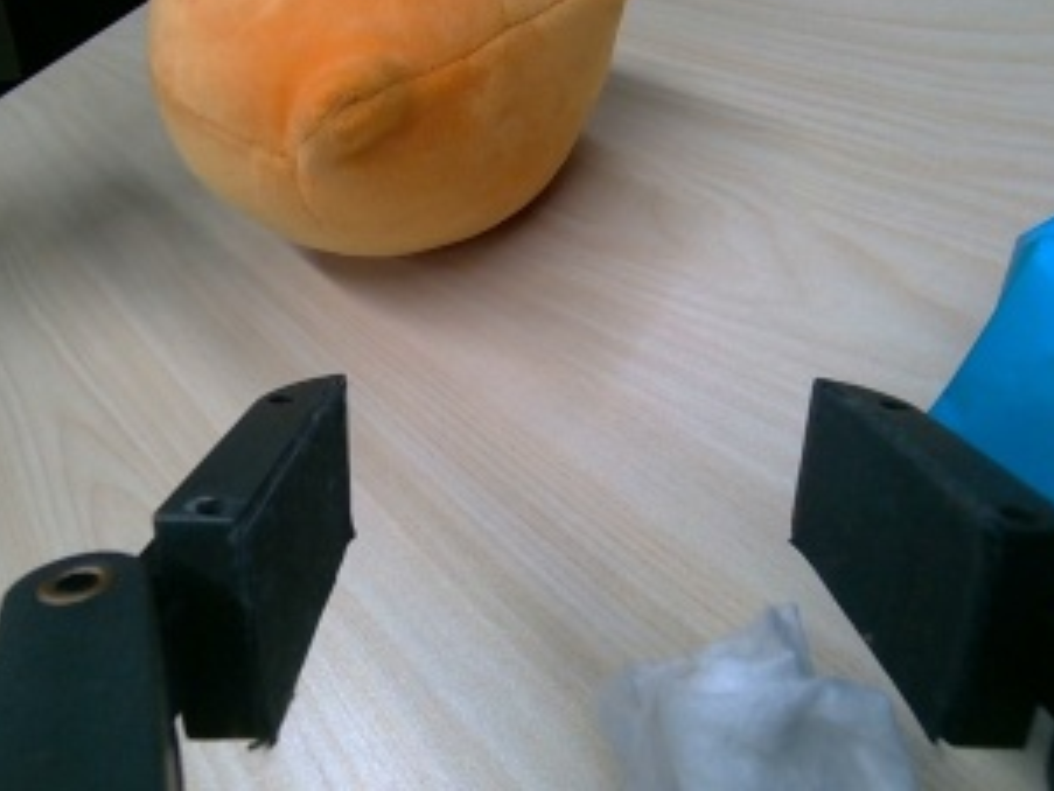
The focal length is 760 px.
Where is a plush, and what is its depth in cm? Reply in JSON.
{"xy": [379, 78], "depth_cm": 17.2}
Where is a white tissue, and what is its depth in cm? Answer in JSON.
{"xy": [726, 719], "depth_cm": 10.2}
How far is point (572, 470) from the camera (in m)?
0.18
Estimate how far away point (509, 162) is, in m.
0.20
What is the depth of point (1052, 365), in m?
0.10
